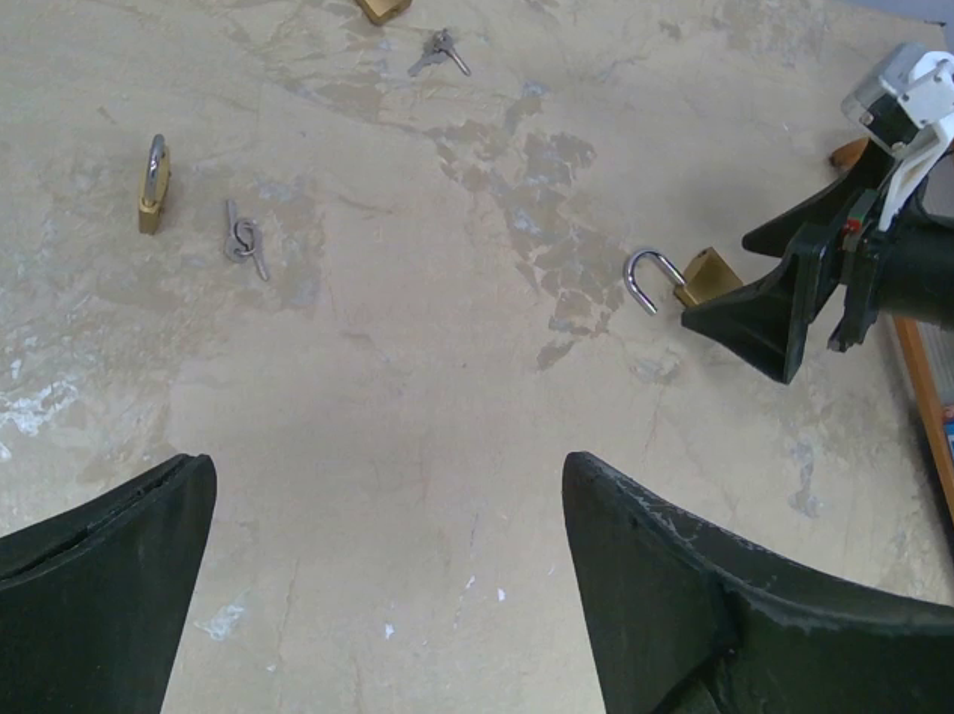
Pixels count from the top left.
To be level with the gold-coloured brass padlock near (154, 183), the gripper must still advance 18 centimetres.
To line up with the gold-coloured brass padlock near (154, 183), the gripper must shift left.
